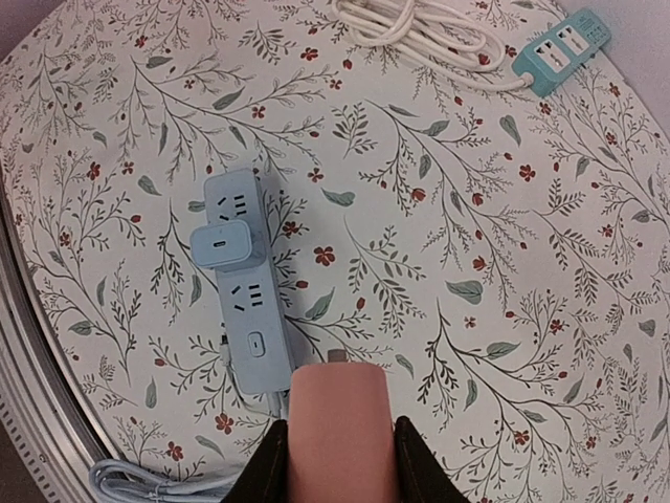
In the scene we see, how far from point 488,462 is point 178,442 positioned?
280 millimetres

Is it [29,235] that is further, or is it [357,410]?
[29,235]

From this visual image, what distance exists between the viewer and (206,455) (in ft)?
0.88

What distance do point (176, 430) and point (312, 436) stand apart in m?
0.27

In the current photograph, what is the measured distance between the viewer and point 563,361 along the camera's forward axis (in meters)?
0.27

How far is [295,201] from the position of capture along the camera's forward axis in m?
0.29

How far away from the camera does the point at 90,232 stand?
296mm

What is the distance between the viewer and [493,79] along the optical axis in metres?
0.31

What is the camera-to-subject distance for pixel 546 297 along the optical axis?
0.28m

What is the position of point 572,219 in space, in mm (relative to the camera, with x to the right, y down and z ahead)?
(223, -28, 287)

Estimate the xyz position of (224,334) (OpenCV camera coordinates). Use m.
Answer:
(-0.092, 0.070, 0.278)

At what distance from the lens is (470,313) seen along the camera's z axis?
0.918ft

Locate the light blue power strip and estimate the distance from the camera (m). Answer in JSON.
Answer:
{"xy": [246, 288], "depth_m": 0.259}

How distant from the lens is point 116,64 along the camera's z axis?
1.056ft

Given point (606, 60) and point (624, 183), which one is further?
point (606, 60)

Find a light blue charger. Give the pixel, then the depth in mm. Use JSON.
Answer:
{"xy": [223, 244], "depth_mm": 221}

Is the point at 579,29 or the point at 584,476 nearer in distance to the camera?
the point at 584,476

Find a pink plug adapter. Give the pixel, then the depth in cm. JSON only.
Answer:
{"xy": [339, 430], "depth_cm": 7.6}

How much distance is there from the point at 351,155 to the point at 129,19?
0.34m

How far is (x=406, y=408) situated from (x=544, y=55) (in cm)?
35.7
